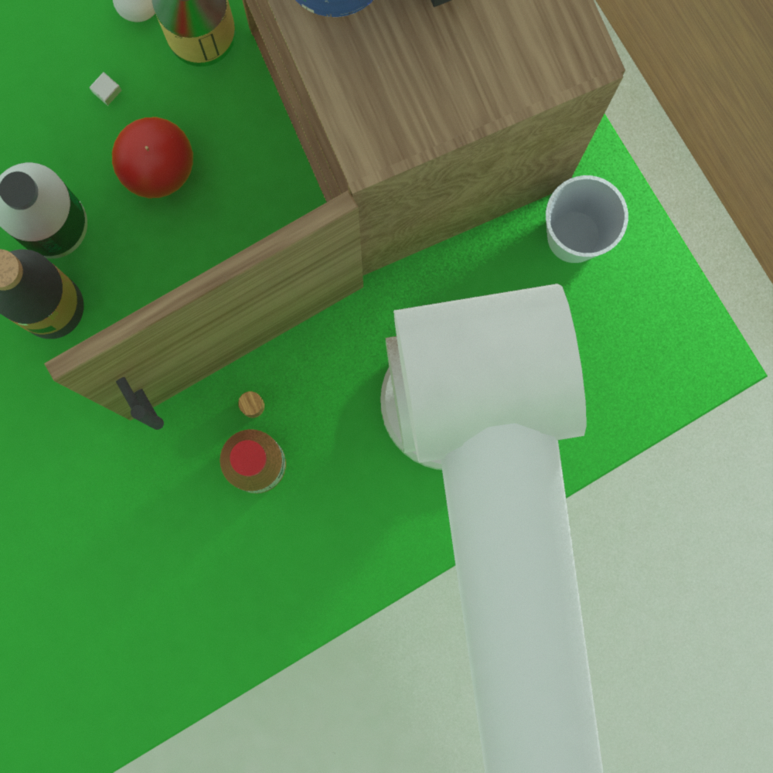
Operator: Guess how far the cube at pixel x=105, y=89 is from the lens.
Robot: 1.71 metres.
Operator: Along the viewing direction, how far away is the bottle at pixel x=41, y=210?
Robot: 1.58 metres.
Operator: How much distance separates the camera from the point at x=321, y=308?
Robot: 1.69 metres.
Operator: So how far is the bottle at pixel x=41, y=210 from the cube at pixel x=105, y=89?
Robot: 0.18 metres.
